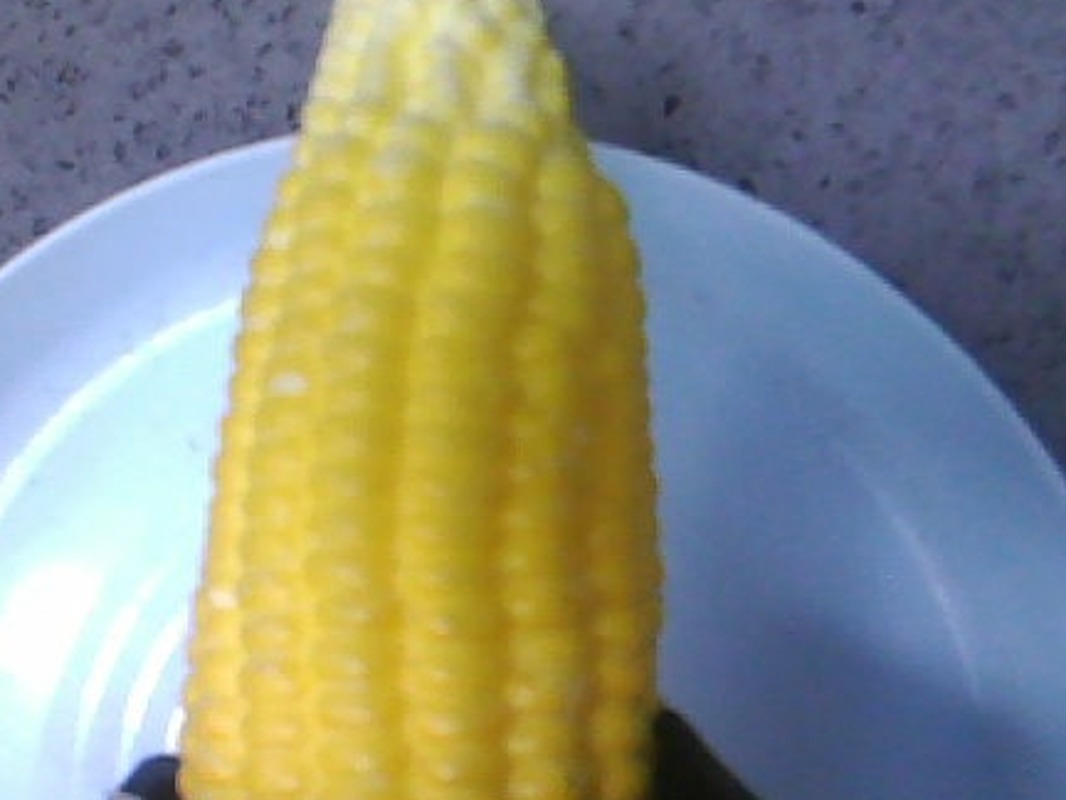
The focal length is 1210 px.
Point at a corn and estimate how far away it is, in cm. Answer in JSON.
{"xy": [423, 685], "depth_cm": 9.6}
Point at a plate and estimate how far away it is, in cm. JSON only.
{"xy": [899, 645], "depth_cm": 16.1}
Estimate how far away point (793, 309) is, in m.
0.159
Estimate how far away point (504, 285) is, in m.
0.104
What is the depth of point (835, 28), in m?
0.178
